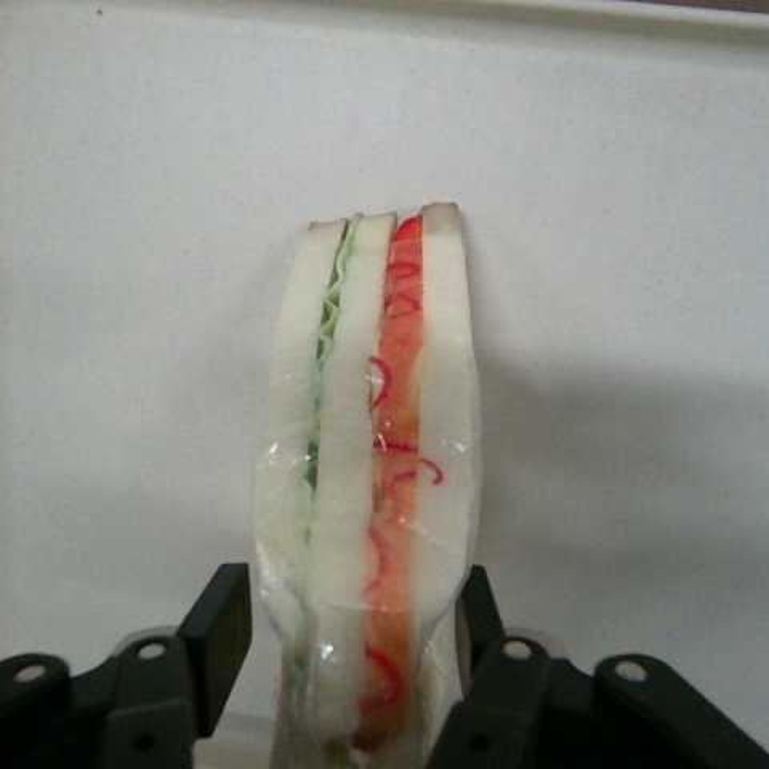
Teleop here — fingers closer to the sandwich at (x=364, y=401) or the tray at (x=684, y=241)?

The sandwich.

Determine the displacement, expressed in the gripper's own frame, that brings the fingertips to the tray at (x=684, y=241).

Right 95 mm; up 93 mm; forward 33 mm.

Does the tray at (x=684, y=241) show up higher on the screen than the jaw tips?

Yes.

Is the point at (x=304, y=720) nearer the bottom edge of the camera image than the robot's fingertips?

Yes.

